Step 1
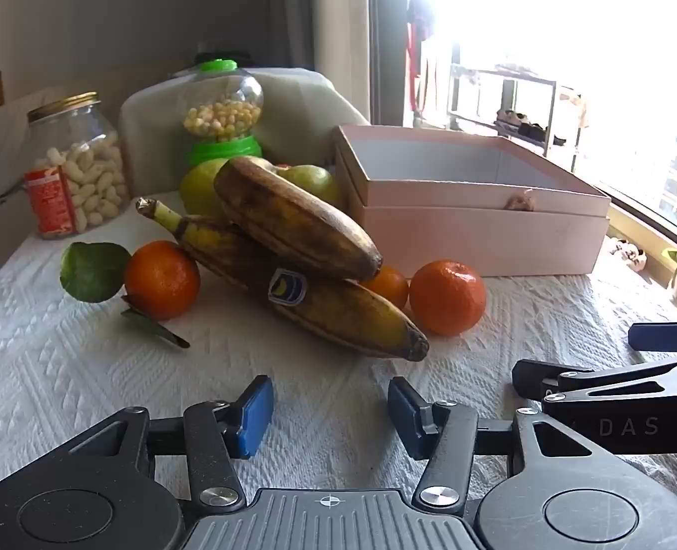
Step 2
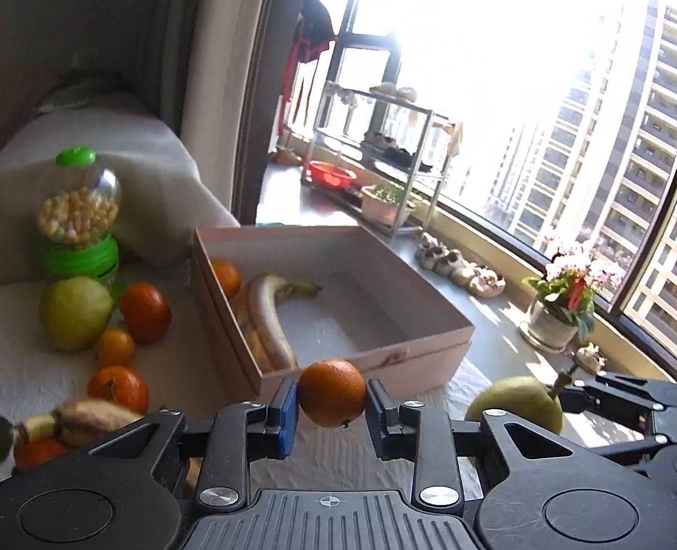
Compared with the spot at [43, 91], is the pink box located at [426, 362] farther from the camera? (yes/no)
No.
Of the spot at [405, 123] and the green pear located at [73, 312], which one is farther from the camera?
The spot at [405, 123].
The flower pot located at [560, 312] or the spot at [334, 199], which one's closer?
The flower pot located at [560, 312].
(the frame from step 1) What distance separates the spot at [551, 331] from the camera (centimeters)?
20.0 cm.
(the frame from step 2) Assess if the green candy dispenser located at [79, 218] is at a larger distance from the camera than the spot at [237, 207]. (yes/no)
No.
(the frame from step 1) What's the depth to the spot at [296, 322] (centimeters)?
18.9 cm.
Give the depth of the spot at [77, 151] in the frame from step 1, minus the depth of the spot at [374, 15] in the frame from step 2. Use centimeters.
-212.4 cm.
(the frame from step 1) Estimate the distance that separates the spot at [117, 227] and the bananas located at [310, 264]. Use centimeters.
25.8 cm.
